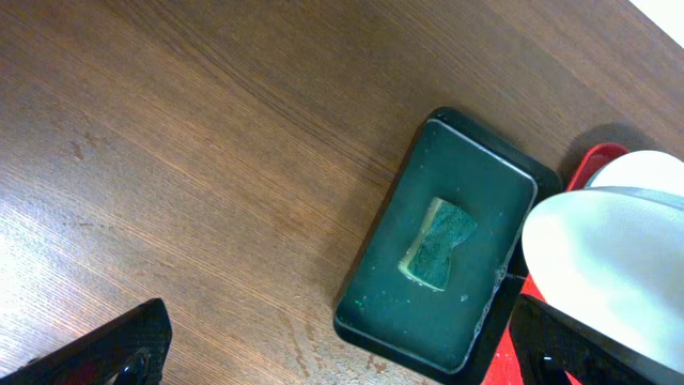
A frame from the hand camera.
[request] Can you tell me whether the sponge is more than 30 inches from the gripper's fingertips in a straight line?
[reply] Nope
[request] Hey, can you tell me whether the small tray at 433,330 is to the left of the gripper?
[reply] Nope
[request] Which way does the sponge have to go in the picture to reach the small tray at 433,330? Up or down?
[reply] down
[request] Will moving the gripper forward by 4 inches overshoot the small tray at 433,330 at the fingertips?
[reply] Nope
